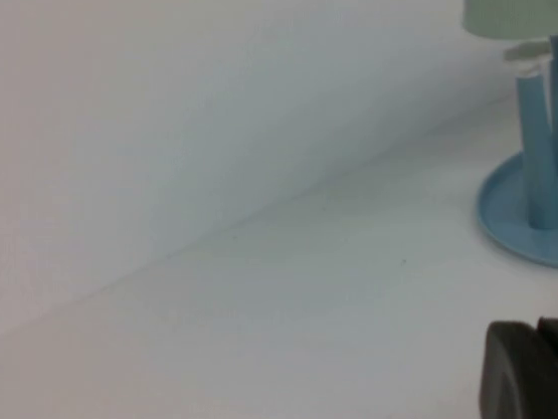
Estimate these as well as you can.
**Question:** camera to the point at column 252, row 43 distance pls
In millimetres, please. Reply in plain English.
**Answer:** It's about 508 mm away.

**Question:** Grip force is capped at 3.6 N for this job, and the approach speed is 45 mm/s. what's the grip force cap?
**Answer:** The grip force is capped at 3.6 N.

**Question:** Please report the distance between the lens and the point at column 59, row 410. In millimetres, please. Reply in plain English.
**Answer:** Close to 420 mm.

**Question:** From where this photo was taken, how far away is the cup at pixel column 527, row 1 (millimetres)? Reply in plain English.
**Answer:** 359 mm.

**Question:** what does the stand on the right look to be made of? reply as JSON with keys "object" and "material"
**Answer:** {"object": "stand", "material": "plastic"}

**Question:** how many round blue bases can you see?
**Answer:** Just one

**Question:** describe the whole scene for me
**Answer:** A mostly empty, pale surface meets a plain light wall behind it. At the right edge there's a partly visible blue stand with a round base and uprights, with a pale green item at its top. Dark gripper tips poke in at the bottom right corner.

